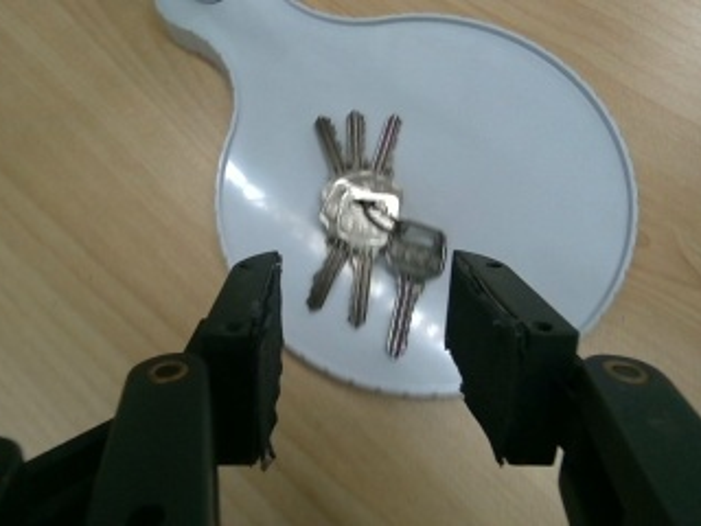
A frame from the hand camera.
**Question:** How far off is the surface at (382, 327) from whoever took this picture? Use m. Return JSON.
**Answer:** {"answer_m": 0.18}

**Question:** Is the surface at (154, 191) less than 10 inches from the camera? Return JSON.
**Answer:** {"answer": true}

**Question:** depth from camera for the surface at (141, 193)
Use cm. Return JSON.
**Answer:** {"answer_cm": 21}

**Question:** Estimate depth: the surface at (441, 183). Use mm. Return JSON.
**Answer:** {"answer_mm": 199}

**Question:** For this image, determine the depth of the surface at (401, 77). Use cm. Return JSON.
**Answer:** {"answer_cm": 21}

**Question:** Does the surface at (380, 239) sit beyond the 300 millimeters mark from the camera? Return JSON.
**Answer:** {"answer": false}

